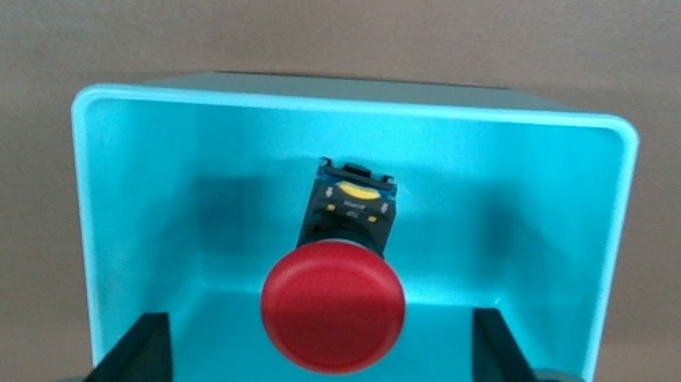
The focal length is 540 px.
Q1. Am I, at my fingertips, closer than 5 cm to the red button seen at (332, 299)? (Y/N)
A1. Y

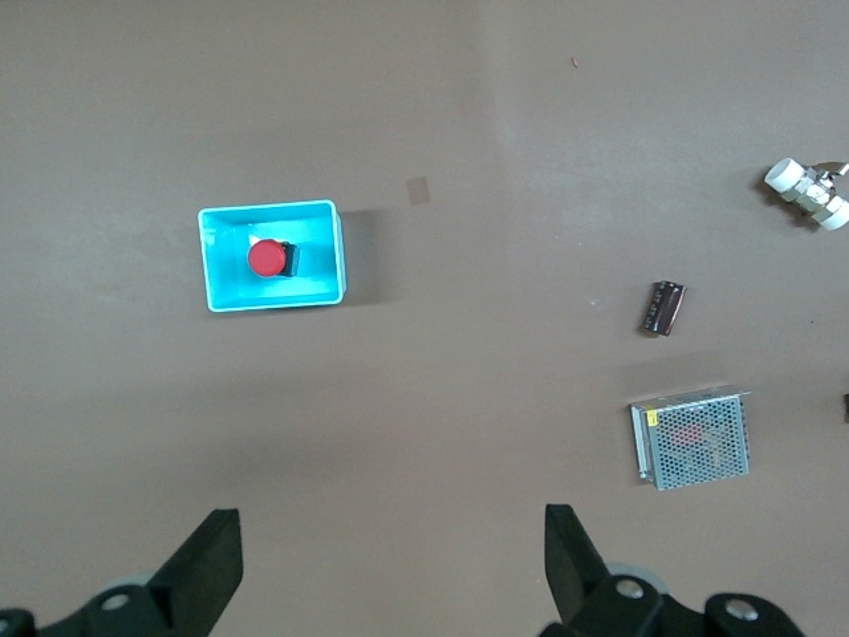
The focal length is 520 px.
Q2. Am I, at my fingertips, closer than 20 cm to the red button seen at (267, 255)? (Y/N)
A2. N

